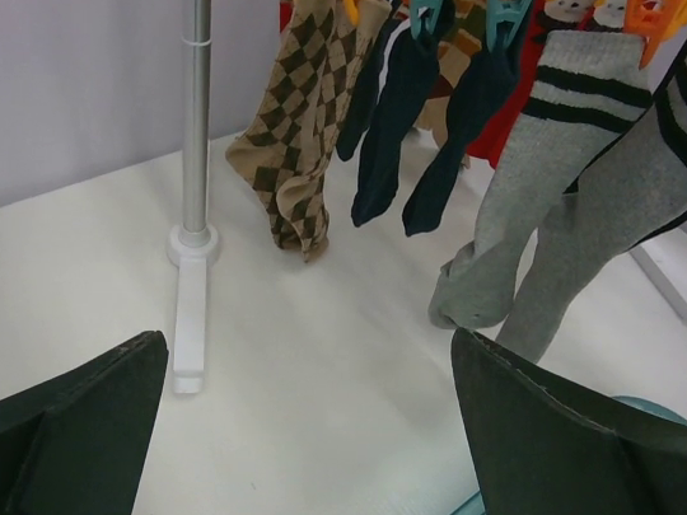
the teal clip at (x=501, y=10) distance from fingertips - 9 inches
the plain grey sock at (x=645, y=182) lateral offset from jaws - 7 inches to the right
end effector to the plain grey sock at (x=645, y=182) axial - 5 inches
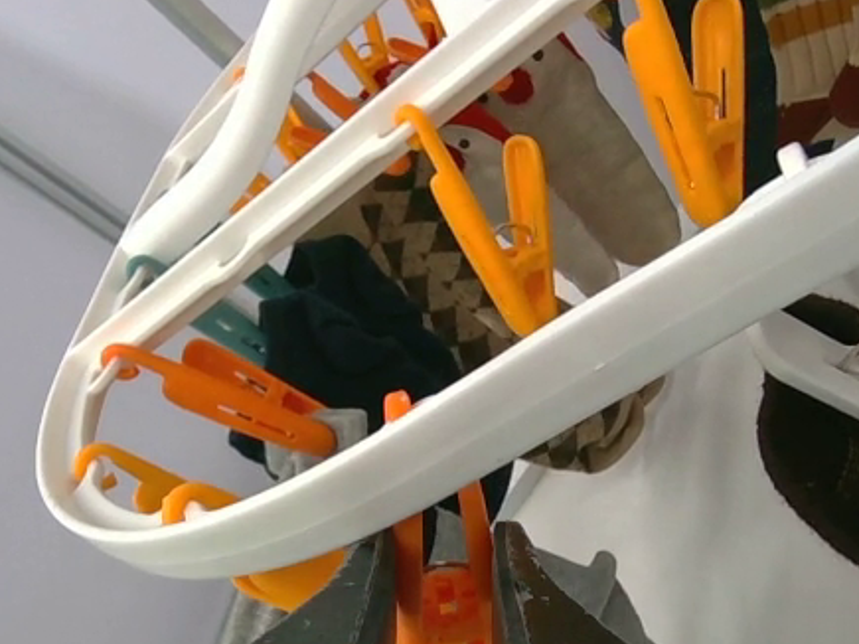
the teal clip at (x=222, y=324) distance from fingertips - 6 inches
